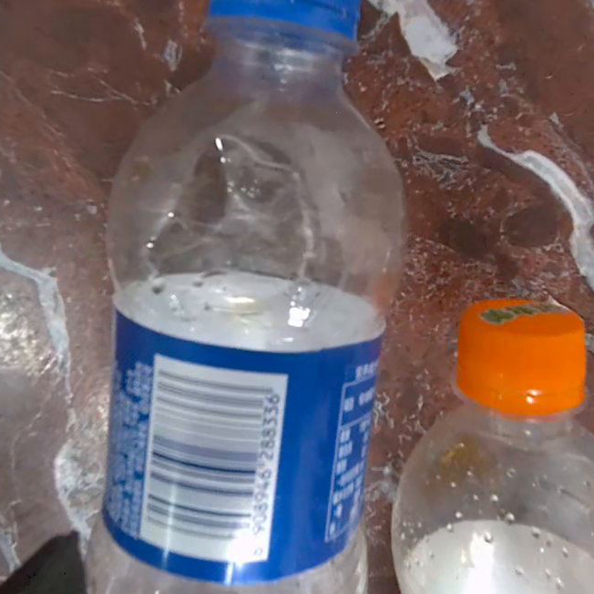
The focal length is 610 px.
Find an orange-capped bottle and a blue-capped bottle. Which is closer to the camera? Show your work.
Orange-capped bottle: at (516, 532), depth ≈ 13.6 cm
Blue-capped bottle: at (240, 361), depth ≈ 10.8 cm
Comparison: 10.8 < 13.6
Answer: blue-capped bottle
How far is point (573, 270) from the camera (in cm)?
18.7
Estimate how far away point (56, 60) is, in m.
0.144
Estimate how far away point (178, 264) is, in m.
0.107
